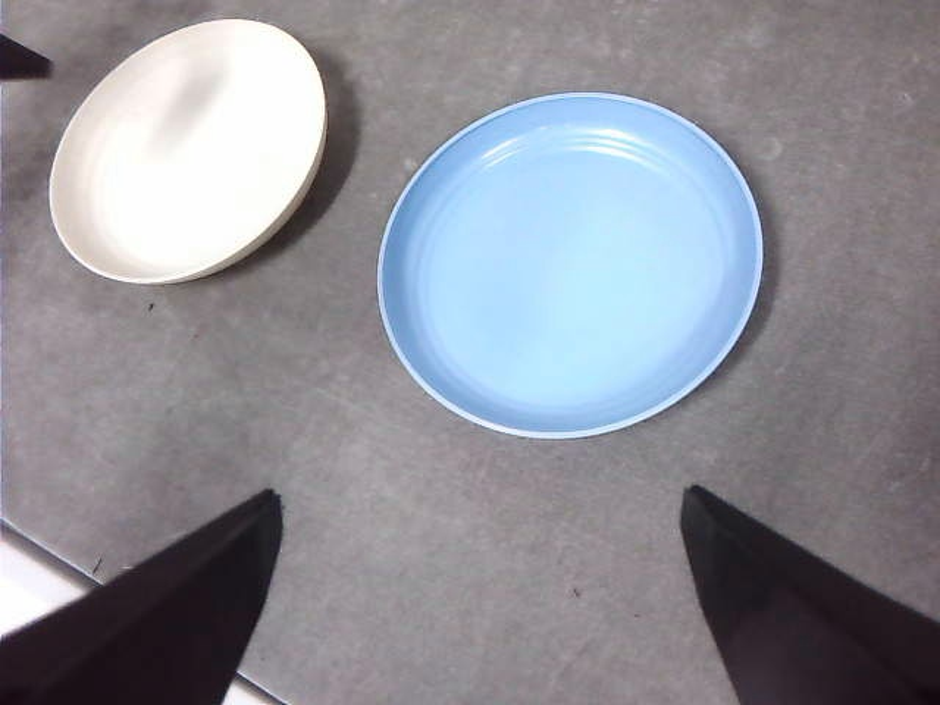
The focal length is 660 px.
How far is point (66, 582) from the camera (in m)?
0.37
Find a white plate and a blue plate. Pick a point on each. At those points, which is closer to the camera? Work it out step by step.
White plate: at (187, 157), depth ≈ 44.8 cm
Blue plate: at (569, 260), depth ≈ 37.1 cm
Compare the depths: 37.1 < 44.8
Closer: blue plate
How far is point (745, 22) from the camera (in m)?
0.40
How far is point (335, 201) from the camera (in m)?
0.42
